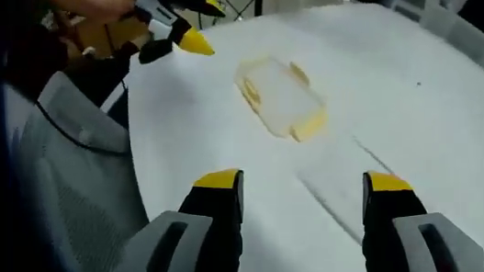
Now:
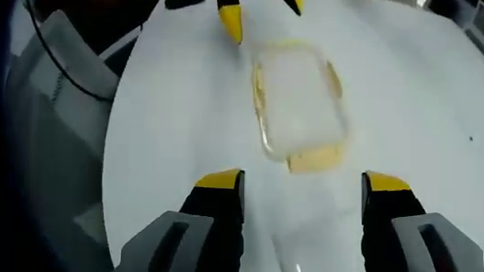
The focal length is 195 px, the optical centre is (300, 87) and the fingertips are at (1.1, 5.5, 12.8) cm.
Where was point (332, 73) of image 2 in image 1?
[297, 70]
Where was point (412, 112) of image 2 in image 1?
[366, 81]
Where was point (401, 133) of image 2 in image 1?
[362, 97]
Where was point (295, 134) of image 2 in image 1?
[288, 117]
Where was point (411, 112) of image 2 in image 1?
[365, 81]
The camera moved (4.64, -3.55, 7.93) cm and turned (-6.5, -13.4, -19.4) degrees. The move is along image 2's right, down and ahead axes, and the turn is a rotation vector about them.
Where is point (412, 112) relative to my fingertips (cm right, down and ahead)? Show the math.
Same point in image 1: (366, 81)
Lens distortion: too large to triangulate
Depth ~ 27.3 cm
Right of the camera ~ 18.0 cm
Down from the camera ~ 4.0 cm
Offset = (right, down, depth) - fingertips = (18.0, 4.0, 27.3) - (1.1, 5.5, 12.8) = (16.9, -1.5, 14.5) cm
Would closing now pinch that exact spot? no
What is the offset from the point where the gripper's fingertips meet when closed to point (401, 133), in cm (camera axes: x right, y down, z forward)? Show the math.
Same point in image 1: (362, 97)
Lens distortion: too large to triangulate
Depth ~ 24.4 cm
Right of the camera ~ 14.4 cm
Down from the camera ~ 6.6 cm
Offset = (right, down, depth) - fingertips = (14.4, 6.6, 24.4) - (1.1, 5.5, 12.8) = (13.3, 1.1, 11.6) cm
Would closing now pinch that exact spot? no
